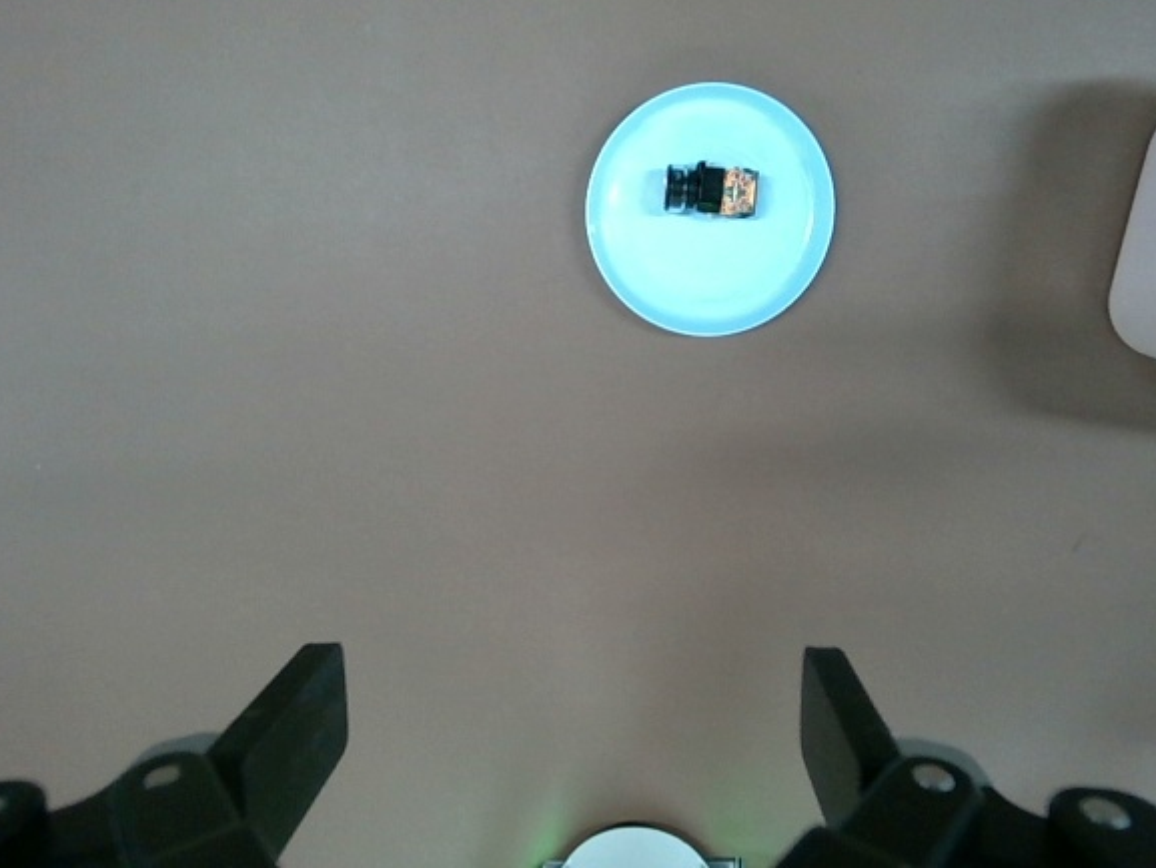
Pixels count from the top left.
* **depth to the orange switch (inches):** 22.3
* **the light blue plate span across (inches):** 7.4
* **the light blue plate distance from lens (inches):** 23.8
